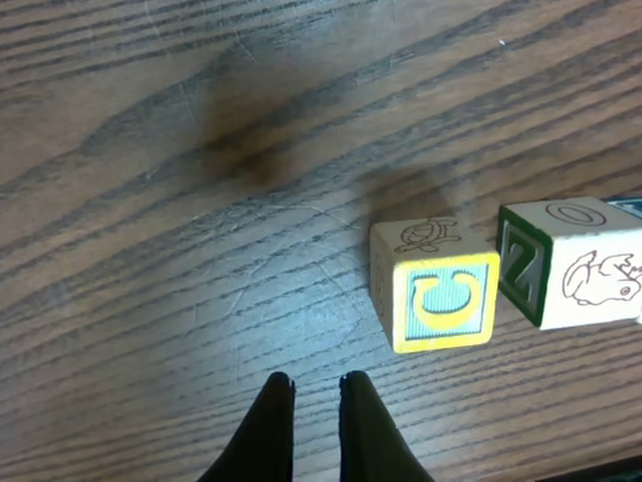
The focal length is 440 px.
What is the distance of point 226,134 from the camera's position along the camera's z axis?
0.127 metres

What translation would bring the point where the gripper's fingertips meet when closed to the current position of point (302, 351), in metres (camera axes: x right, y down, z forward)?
(-0.004, 0.006, 0.063)

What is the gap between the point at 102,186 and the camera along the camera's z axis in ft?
0.422

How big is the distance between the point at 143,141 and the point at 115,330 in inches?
2.61

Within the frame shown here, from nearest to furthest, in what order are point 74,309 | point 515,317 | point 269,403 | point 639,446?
1. point 269,403
2. point 74,309
3. point 515,317
4. point 639,446

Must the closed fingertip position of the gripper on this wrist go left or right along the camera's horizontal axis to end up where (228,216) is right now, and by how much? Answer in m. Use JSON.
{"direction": "left", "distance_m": 0.026}

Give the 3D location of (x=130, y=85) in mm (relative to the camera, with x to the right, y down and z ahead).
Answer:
(-53, -43, 119)

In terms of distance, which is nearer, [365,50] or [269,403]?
[269,403]

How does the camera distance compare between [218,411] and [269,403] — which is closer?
[269,403]

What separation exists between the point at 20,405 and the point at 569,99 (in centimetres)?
21.3

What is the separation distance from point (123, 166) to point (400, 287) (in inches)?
3.45

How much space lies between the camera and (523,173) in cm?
14.2

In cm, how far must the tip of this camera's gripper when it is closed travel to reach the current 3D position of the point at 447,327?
5.0

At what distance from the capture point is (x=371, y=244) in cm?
14.2

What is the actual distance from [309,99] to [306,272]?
55 mm

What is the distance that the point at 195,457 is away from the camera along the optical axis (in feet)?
0.565

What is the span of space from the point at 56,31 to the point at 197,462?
158 mm

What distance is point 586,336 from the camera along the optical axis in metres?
0.170

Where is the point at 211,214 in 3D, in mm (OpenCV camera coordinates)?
(-34, -8, 136)

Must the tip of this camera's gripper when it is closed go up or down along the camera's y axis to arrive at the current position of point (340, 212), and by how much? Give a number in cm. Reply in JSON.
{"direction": "up", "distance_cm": 4.3}

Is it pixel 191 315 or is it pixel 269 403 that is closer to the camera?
pixel 269 403

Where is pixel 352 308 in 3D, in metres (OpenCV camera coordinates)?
(0.011, 0.024, 0.154)

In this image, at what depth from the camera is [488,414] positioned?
18.0cm

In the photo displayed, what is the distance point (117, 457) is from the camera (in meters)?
0.168

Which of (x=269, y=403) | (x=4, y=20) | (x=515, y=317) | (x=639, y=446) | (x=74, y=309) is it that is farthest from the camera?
(x=639, y=446)

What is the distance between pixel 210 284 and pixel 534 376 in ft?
0.433

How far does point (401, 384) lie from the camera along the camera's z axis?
0.555 ft
